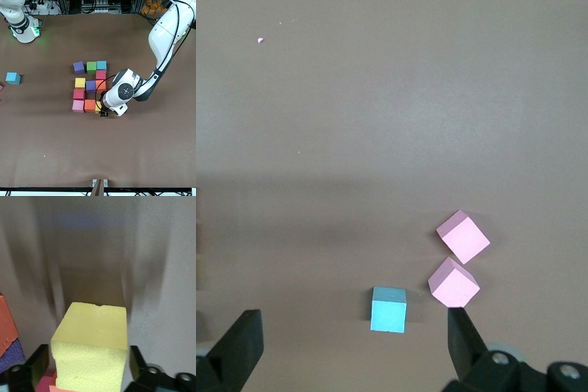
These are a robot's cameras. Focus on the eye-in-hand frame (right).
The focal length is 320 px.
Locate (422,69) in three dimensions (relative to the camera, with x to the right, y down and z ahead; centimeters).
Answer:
(5.3, -22.2, 55.5)

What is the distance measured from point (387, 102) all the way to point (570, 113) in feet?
1.065

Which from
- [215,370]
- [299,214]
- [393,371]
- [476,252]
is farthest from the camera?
[393,371]

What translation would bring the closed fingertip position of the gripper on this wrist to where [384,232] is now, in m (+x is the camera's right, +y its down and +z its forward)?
(0.004, 0.008, 0.434)

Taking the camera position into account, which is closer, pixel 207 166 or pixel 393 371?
pixel 207 166

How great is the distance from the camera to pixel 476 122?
0.571m

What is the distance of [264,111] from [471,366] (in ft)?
1.829

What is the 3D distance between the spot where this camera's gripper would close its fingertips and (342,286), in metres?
0.471

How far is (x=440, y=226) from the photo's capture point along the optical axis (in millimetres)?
597

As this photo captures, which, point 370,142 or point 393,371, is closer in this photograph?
point 370,142

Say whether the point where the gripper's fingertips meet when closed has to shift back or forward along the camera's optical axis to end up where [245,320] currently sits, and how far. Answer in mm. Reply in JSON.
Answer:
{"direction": "back", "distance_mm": 27}

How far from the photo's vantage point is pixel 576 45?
0.555 metres

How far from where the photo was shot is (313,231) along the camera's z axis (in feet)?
1.948

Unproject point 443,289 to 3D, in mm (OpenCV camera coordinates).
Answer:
(90, 163, 555)

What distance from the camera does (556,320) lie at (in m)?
0.630

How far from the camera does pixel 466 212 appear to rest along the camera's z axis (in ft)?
1.950

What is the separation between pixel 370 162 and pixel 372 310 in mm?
269

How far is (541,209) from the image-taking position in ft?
1.956

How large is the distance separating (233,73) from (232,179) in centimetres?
19.2

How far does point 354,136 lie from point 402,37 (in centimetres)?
18.7

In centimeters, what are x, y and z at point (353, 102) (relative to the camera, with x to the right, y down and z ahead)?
(-6.9, -16.6, 56.0)

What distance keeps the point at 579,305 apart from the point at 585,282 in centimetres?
4.9

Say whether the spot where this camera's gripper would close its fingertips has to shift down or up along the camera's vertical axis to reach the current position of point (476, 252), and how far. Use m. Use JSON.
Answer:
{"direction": "down", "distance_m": 0.037}

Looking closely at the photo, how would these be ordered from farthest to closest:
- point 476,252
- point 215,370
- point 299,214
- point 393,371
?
point 393,371 → point 299,214 → point 476,252 → point 215,370

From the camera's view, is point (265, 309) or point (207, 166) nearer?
point (207, 166)

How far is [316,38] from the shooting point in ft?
1.780

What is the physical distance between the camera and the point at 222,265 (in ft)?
1.971
